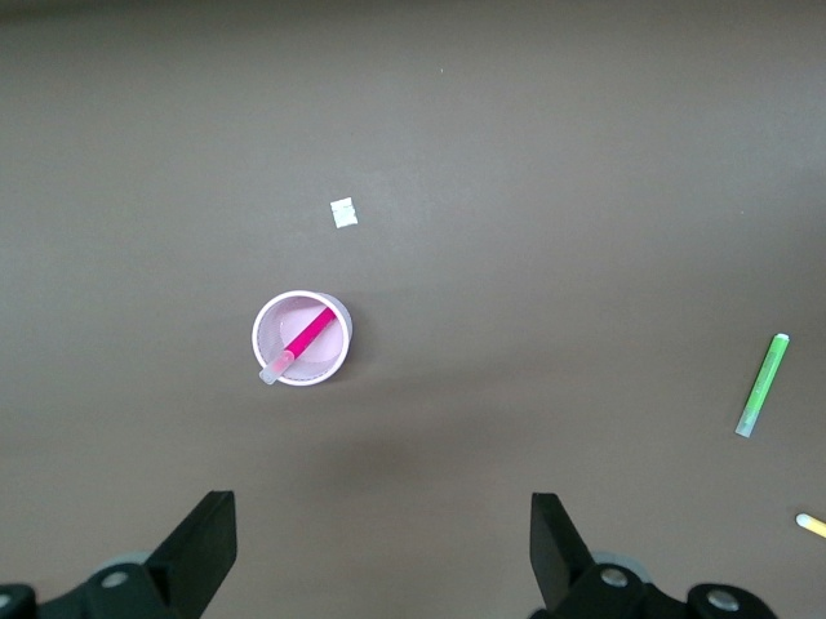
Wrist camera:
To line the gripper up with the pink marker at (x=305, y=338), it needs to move 0.100 meters to the left.
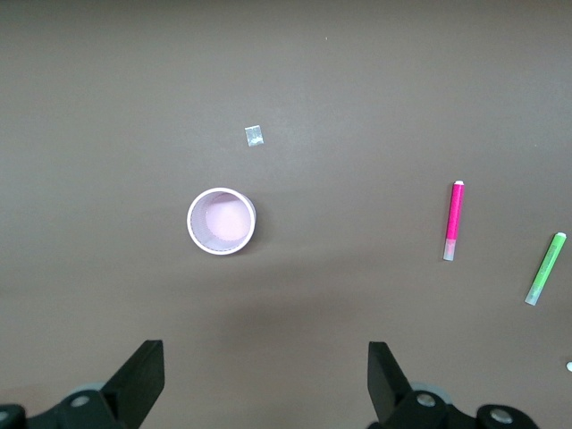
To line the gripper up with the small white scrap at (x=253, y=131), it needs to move 0.046 meters to the left.
